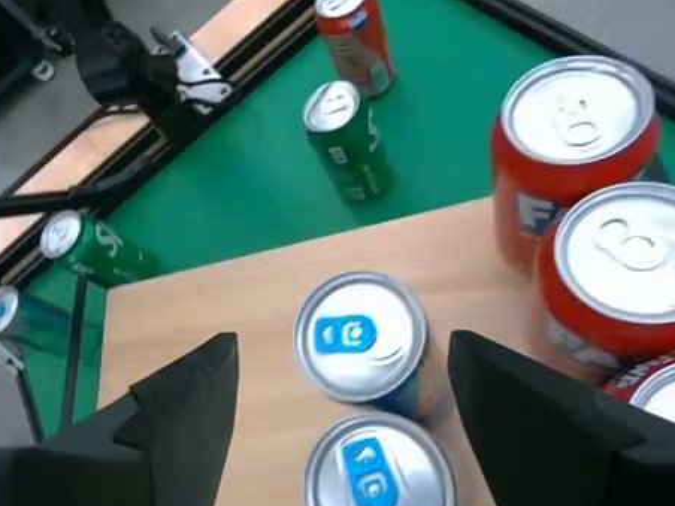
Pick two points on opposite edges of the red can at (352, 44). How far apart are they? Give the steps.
Physical size ≈ 6.2 cm
Opposite edges: (330, 51), (386, 36)
Size in the image = √((386 − 330)² + (51 − 36)²) = 58 px
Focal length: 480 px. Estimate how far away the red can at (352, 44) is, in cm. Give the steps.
Depth = focal length × physical size / size in the image = 480 × 6.2 / 58 = 51.3 cm
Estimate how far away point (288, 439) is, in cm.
32.3
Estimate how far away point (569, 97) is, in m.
0.204
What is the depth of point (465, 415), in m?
0.097
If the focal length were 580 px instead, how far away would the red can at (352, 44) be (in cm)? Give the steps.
Depth = focal length × physical size / size in the image = 580 × 6.2 / 58 = 62.0 cm
